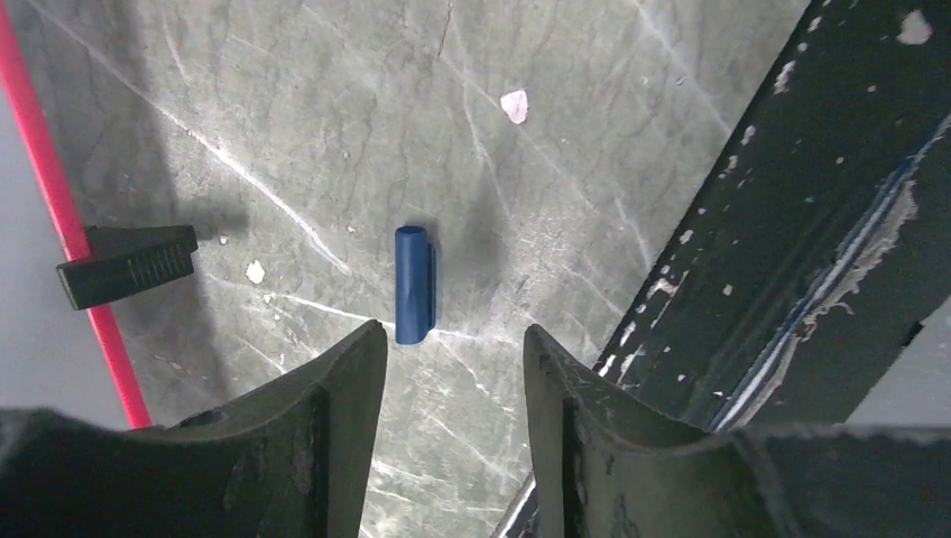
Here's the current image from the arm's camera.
Q1. Work out how long the blue marker cap is. In millimeters, please. Number only.
A1. 42

Q2. How far away from the viewer does the blue marker cap sit in millimeters? Number only.
A2. 162

